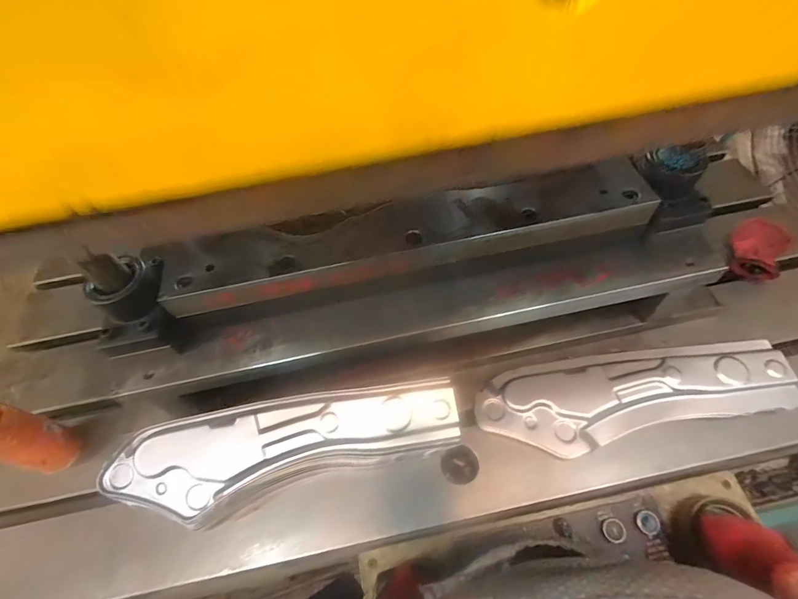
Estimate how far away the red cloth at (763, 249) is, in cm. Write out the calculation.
Opposite edges: (727, 241), (792, 241)
Actual size ≈ 10.9 cm
Size in pixels = 792 - 727 = 65 px
Focal length ≈ 400 px
Depth = focal length · actual size / size in pixels = 400 · 10.9 / 65 = 67.1 cm
